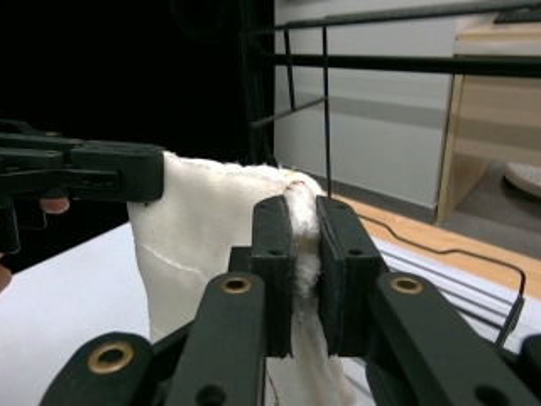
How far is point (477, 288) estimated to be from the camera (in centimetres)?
37.6

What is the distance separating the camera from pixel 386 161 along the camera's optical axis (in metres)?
1.59

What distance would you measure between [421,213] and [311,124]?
652 millimetres

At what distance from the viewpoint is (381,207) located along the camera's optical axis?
167.8cm

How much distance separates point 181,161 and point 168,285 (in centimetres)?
6.0

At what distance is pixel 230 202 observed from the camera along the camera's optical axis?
153mm

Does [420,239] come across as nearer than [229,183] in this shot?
No

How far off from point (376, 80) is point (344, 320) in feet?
5.04

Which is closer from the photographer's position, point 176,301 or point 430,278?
point 176,301

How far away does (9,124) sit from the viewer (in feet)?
0.62

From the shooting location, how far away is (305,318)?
0.09m

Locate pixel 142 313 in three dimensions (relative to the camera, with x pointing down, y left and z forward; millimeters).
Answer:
(119, 137, 392)

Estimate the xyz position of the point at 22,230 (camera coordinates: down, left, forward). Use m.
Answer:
(0.107, 0.948, 1.391)

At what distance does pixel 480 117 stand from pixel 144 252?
4.628 feet

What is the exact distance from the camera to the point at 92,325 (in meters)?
0.38

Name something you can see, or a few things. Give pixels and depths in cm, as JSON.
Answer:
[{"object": "cloth", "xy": [198, 229], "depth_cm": 16.6}]

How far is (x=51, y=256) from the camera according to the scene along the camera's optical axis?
4.951 ft

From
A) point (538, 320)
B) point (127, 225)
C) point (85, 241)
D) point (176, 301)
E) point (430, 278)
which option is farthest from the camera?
point (85, 241)
